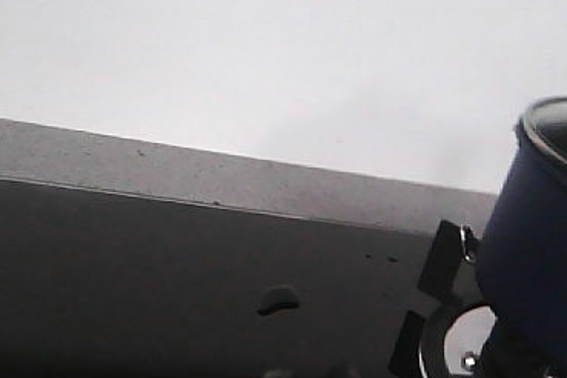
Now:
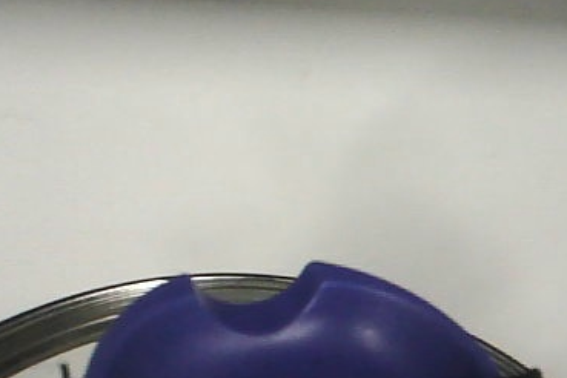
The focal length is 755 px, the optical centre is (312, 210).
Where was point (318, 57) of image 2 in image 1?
out of view
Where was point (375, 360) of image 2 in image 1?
moved
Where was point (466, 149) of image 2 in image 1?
out of view
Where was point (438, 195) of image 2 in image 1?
out of view
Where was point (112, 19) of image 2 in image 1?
out of view
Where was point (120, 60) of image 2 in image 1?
out of view
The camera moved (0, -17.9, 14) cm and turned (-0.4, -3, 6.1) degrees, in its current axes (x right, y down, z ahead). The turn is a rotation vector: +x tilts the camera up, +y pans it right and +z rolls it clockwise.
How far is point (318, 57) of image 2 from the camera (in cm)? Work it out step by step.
Match in image 1: out of view, so can't triangulate
Estimated depth ≈ 34.5 cm
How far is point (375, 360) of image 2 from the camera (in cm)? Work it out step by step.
Match in image 1: it moved, so can't triangulate
Estimated depth ≈ 11.7 cm
